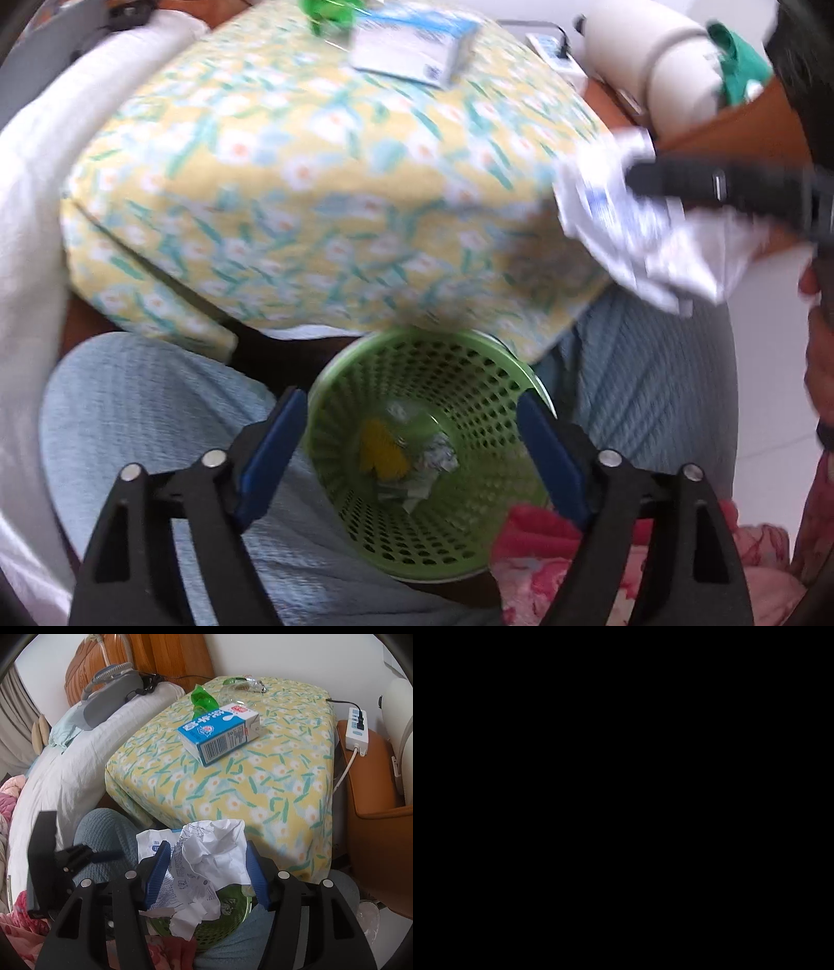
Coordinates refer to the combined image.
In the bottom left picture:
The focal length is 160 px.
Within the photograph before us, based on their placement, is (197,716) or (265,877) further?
(197,716)

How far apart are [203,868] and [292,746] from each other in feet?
0.655

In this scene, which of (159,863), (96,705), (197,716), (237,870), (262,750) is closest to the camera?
(159,863)

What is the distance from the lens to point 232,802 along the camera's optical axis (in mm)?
172

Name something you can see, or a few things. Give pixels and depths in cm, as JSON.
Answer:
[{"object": "yellow floral tablecloth", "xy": [258, 778], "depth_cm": 18.0}, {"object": "crumpled white printed paper wrapper", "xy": [206, 853], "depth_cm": 12.0}, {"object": "green plastic wrapper", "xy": [202, 698], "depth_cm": 26.1}]

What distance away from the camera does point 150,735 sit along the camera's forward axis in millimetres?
300

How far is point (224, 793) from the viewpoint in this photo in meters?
0.181

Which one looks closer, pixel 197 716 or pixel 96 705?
pixel 197 716

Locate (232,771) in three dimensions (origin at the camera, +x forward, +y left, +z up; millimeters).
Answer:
(195, -33, 41)

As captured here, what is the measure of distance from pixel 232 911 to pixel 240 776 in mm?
482

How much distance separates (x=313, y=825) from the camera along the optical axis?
0.136m

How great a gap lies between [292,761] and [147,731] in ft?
0.973

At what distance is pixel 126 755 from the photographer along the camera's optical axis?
0.926ft

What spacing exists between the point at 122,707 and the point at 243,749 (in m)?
0.392

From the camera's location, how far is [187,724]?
0.205 metres

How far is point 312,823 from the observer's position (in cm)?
13.7

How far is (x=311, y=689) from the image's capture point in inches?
11.33

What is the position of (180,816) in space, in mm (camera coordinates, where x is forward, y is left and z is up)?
(200, 32, -15)
